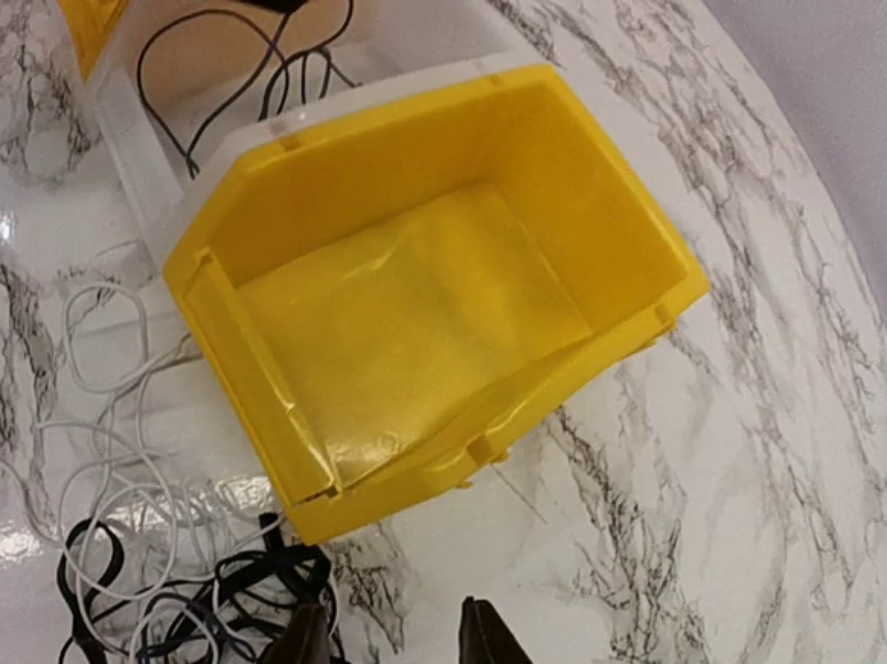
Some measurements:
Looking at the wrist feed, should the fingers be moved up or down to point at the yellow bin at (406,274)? Up.
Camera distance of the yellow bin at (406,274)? Approximately 239 mm.
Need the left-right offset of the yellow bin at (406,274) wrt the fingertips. Right: 7 mm.
